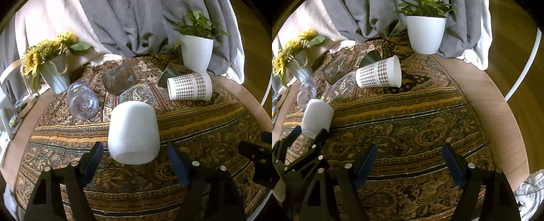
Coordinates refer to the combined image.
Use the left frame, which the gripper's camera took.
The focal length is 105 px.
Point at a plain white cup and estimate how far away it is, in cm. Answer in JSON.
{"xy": [133, 131], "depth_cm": 10.8}
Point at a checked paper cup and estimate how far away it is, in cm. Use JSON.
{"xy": [189, 88], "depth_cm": 18.7}
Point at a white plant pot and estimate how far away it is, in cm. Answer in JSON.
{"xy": [195, 51], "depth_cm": 27.7}
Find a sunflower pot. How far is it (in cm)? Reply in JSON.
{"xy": [54, 73], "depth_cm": 30.9}
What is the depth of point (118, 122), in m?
0.118
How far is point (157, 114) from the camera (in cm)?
20.6
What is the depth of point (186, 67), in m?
0.366
